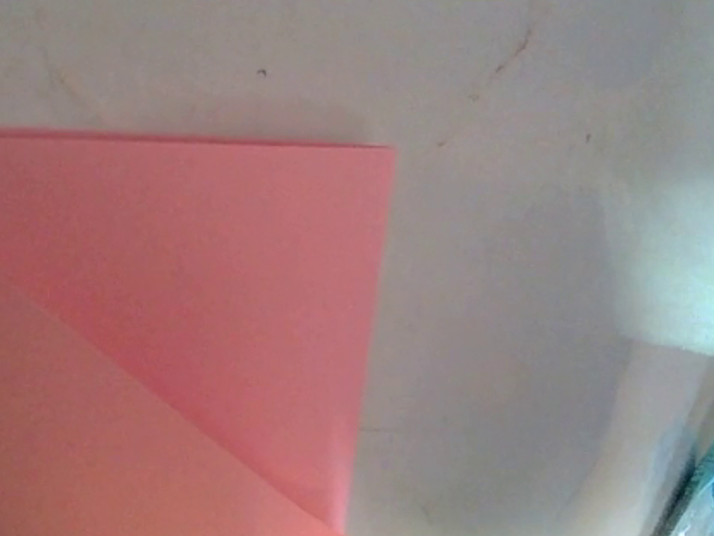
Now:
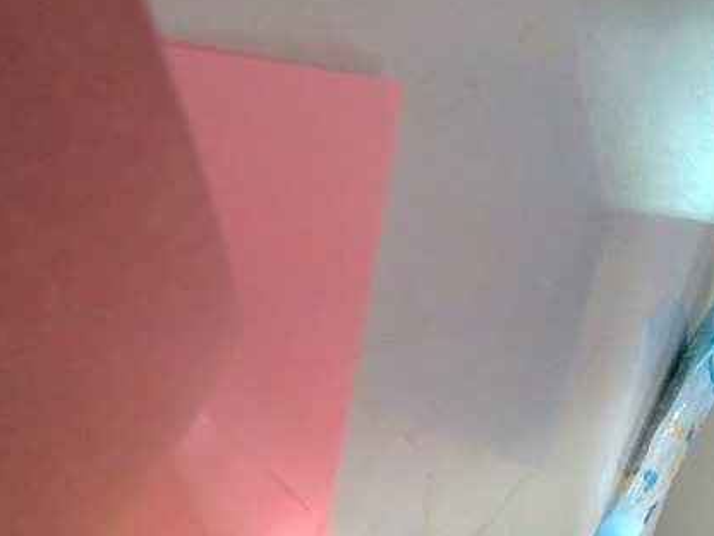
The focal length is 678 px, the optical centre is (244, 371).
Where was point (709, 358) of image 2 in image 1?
[713, 484]
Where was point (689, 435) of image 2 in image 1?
out of view
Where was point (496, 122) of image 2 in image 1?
[520, 265]
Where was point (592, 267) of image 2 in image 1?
[599, 387]
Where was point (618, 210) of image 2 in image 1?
[625, 340]
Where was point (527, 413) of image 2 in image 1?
[534, 508]
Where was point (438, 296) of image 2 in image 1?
[464, 395]
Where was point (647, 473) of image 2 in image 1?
out of view
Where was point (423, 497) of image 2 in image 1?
out of view
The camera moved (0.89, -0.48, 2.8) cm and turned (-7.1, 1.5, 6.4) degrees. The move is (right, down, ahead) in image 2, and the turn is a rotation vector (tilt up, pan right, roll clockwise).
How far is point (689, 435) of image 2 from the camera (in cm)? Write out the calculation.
Match in image 1: out of view, so can't triangulate
Depth by eye ≈ 36.4 cm
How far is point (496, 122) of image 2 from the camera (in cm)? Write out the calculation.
Match in image 1: (520, 265)
Lens distortion: small
With the camera's turn undone = (520, 265) rotated by (7.1, -1.5, -6.4) degrees = (489, 148)
Parallax in y = 148 - 122 = 26 px
Pixels from centre = 148 - 371 = -223 px
Depth = (focal length · move down - pixels from centre · move ahead) / parallax = (678 · (-0.48) - (-223) · 2.8) / 26 = (-325.44 - (-624.4)) / 26 = 298.96 / 26 = 11.5 cm
